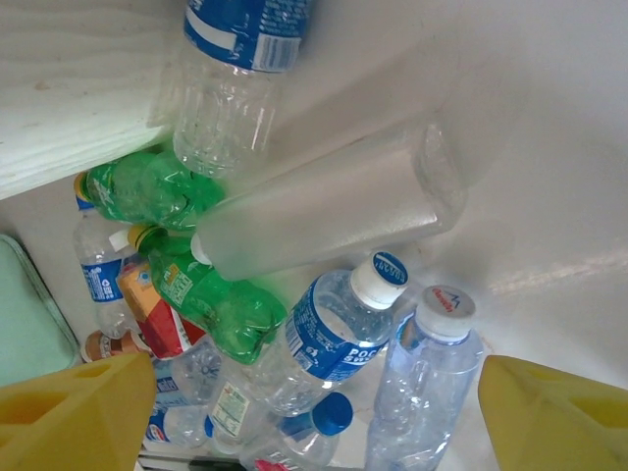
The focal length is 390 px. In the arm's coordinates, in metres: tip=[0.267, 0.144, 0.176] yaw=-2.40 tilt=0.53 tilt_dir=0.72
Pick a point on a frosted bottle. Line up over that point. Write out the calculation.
Frosted bottle: pixel (324, 211)
Spot straight below the gripper: (441, 215)
Error right in the picture ≈ -0.062 m
Error up in the picture ≈ -0.010 m
Picture right, in the arm's axes = (cos(yaw), sin(yaw)) = (cos(-2.40), sin(-2.40)) = (-0.737, -0.675)
Picture up, in the arm's axes = (-sin(yaw), cos(yaw)) = (0.675, -0.737)
Move = error right × picture right + error up × picture up = -0.062 × (-0.737, -0.675) + (-0.010) × (0.675, -0.737) = (0.039, 0.049) m
Target = tip + move = (0.267, 0.144) + (0.039, 0.049) = (0.306, 0.193) m
Distance to move = √(0.039² + 0.049²) = 0.063 m
Lined up before the move (within 0.02 m)? 0.063 ≥ 0.02, so no
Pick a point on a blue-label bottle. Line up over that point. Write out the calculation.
Blue-label bottle: pixel (334, 334)
Spot straight below the gripper: (441, 215)
Error right in the picture ≈ -0.049 m
Error up in the picture ≈ -0.084 m
Picture right, in the arm's axes = (cos(yaw), sin(yaw)) = (cos(-2.40), sin(-2.40)) = (-0.737, -0.675)
Picture up, in the arm's axes = (-sin(yaw), cos(yaw)) = (0.675, -0.737)
Move = error right × picture right + error up × picture up = -0.049 × (-0.737, -0.675) + (-0.084) × (0.675, -0.737) = (-0.021, 0.095) m
Target = tip + move = (0.267, 0.144) + (-0.021, 0.095) = (0.246, 0.239) m
Distance to move = √((-0.021)² + 0.095²) = 0.097 m
Lined up before the move (within 0.02 m)? 0.097 ≥ 0.02, so no
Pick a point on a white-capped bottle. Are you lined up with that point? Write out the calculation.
White-capped bottle: pixel (432, 383)
Spot straight below the gripper: (441, 215)
Error right in the picture ≈ 0.010 m (measured in the arm's xy plane; from this camera angle, the point appears left of the landing spot)
Error up in the picture ≈ -0.104 m
Picture right, in the arm's axes = (cos(yaw), sin(yaw)) = (cos(-2.40), sin(-2.40)) = (-0.737, -0.675)
Picture up, in the arm's axes = (-sin(yaw), cos(yaw)) = (0.675, -0.737)
Move = error right × picture right + error up × picture up = 0.010 × (-0.737, -0.675) + (-0.104) × (0.675, -0.737) = (-0.078, 0.070) m
Target = tip + move = (0.267, 0.144) + (-0.078, 0.070) = (0.189, 0.214) m
Distance to move = √((-0.078)² + 0.070²) = 0.105 m
Lined up (within 0.02 m)? 0.105 ≥ 0.02, so no
